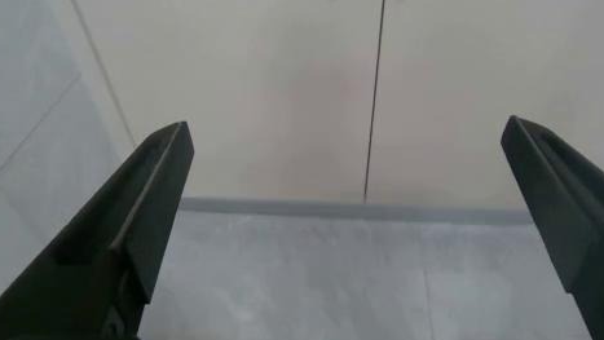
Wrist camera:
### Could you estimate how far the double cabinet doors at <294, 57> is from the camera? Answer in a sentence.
The depth of the double cabinet doors at <294, 57> is 601 mm.

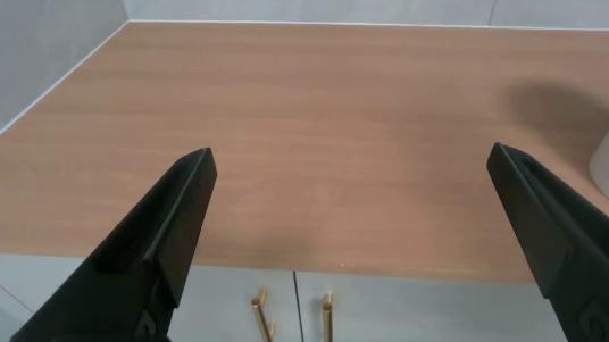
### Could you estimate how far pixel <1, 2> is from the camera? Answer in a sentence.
The depth of pixel <1, 2> is 561 mm.

